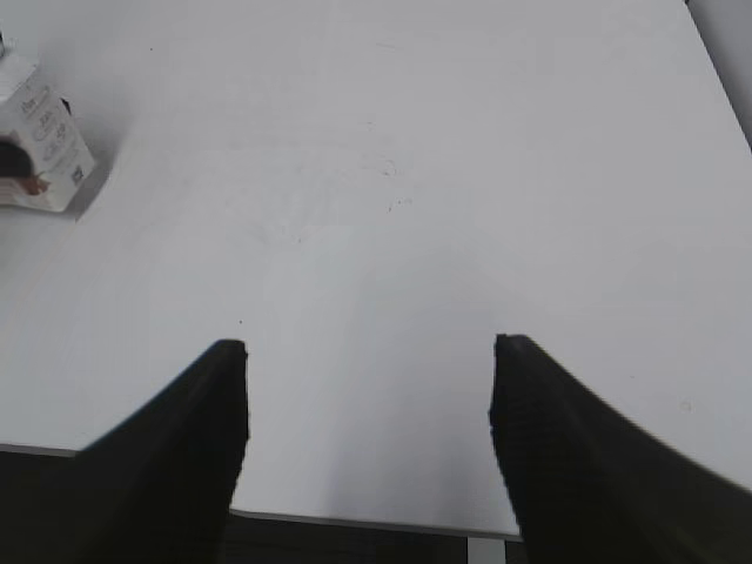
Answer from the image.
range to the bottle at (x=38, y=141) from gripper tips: 351 mm
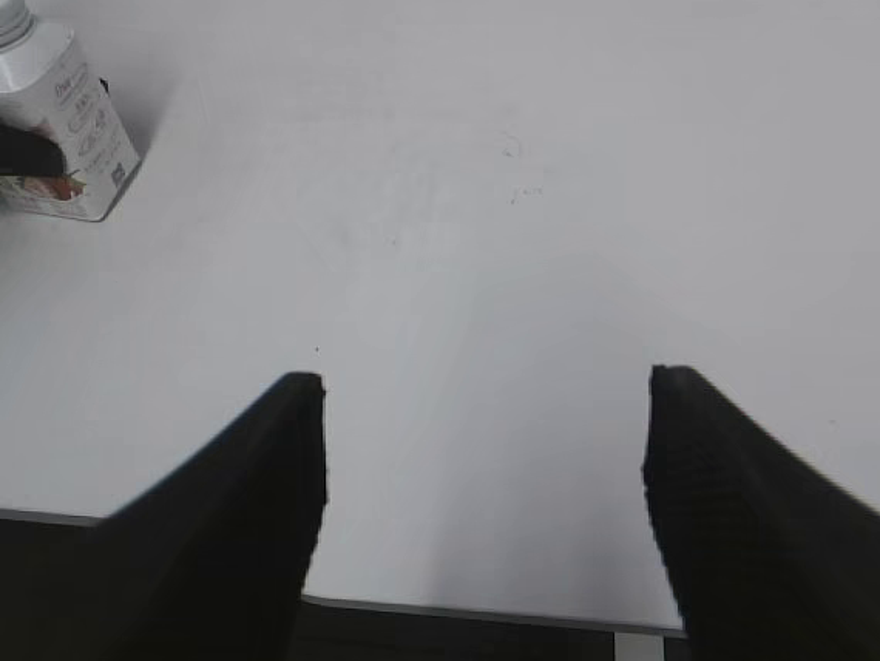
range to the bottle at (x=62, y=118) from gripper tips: 344 mm
